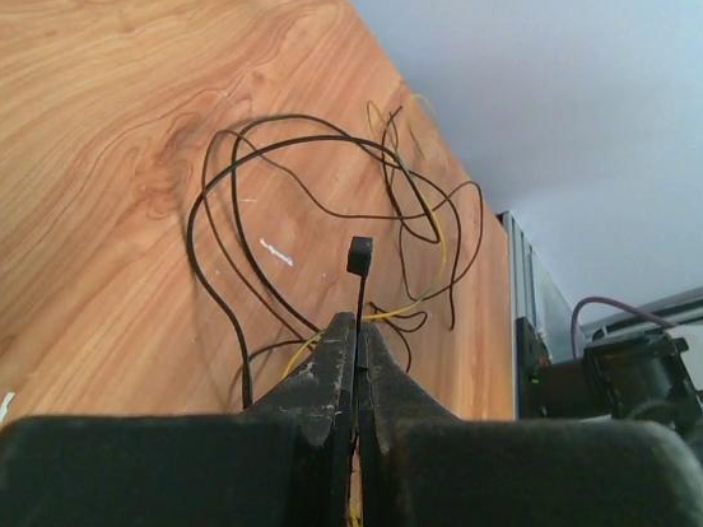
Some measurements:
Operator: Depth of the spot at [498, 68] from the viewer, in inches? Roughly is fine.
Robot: 24 in
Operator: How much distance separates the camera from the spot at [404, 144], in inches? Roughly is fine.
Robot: 20 in
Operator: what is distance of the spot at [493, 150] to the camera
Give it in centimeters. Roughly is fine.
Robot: 69 cm
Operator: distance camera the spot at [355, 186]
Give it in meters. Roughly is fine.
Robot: 0.39 m
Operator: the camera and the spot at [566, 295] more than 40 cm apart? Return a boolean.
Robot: true
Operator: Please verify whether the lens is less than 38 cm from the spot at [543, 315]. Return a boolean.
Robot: false
